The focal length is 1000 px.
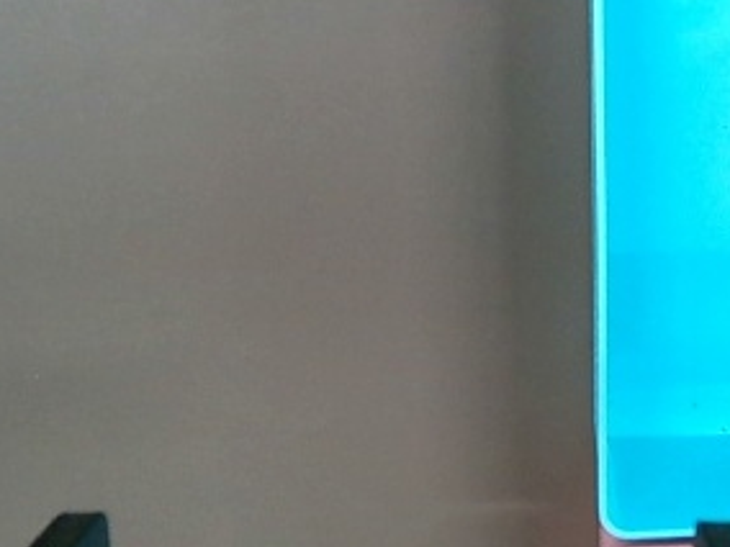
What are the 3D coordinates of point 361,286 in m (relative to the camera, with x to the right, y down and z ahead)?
(-0.001, 0.006, 0.578)

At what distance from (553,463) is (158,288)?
25.1 centimetres

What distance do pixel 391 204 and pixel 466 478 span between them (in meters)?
0.169

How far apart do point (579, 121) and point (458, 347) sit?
0.147 metres

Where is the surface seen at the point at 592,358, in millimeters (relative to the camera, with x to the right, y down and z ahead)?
(132, 49, 572)

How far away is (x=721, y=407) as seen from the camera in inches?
22.45

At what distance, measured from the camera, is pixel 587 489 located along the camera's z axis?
0.589m

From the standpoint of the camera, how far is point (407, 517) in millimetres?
606

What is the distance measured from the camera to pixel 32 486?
0.628 m

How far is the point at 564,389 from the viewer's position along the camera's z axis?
577mm

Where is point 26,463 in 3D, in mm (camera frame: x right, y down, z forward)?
(-198, 111, 625)

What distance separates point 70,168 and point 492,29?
0.251 meters

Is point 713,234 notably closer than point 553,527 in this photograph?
Yes

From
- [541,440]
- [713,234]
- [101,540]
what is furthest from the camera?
[541,440]

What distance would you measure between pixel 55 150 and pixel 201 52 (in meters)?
0.101

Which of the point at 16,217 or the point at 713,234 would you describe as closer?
the point at 713,234

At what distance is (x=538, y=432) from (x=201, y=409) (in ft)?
0.647

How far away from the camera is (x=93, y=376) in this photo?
23.95 inches

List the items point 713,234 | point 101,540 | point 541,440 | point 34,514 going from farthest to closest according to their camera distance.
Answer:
1. point 34,514
2. point 541,440
3. point 713,234
4. point 101,540

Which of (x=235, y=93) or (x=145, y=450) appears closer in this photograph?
(x=235, y=93)

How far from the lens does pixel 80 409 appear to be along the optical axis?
61.4 cm

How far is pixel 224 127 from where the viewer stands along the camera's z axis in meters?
0.567

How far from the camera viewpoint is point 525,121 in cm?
54.6
